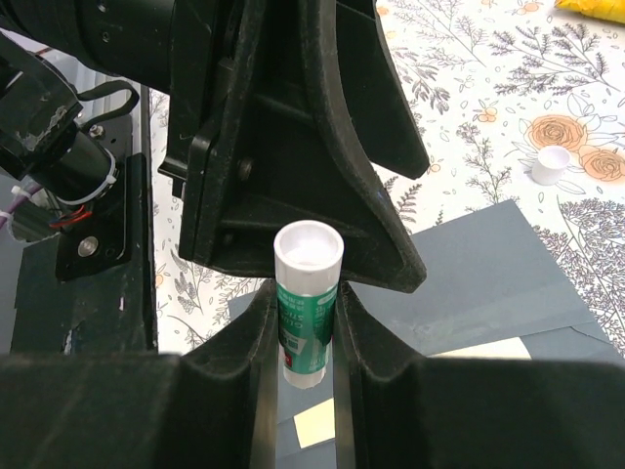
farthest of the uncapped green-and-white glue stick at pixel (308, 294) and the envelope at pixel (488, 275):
the envelope
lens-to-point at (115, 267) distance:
33.0 cm
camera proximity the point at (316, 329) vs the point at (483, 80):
the point at (316, 329)
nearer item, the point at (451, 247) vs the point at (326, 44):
the point at (326, 44)
